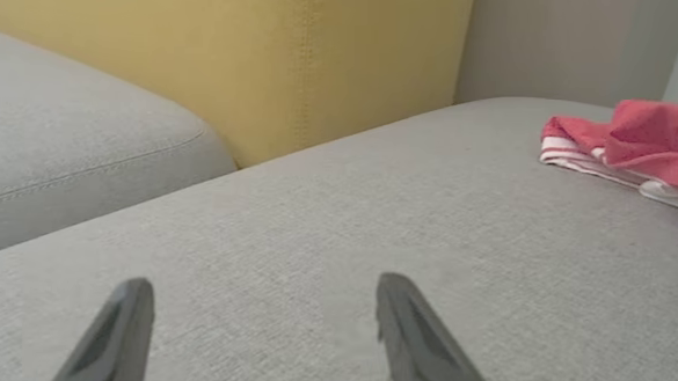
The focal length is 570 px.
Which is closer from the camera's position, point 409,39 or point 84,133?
point 84,133

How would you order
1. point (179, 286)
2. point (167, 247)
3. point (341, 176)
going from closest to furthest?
point (179, 286)
point (167, 247)
point (341, 176)

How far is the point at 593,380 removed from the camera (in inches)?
8.41

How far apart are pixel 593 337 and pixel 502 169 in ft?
0.60

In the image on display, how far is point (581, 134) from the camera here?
0.41m

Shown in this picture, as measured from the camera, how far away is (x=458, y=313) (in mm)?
241

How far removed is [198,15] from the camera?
25.32 inches

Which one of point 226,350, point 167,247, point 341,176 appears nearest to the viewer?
point 226,350

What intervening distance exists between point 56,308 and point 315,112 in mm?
418

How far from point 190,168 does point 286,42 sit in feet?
0.52

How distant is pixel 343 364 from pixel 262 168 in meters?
0.22

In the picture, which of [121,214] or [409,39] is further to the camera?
[409,39]

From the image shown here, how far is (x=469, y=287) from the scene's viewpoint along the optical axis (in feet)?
0.85

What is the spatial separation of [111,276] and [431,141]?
0.28m

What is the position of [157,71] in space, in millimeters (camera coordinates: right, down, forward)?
(-235, -155, 723)

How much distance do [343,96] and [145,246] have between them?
0.37 meters

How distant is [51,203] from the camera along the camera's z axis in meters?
0.45

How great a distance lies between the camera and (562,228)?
1.059 ft

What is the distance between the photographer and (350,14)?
1.920 feet

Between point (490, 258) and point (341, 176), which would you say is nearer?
point (490, 258)

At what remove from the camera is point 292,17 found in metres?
0.57

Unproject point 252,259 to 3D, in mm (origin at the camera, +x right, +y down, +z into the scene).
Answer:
(-42, 34, 271)

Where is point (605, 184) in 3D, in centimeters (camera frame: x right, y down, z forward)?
(16.9, -0.3, 38.9)
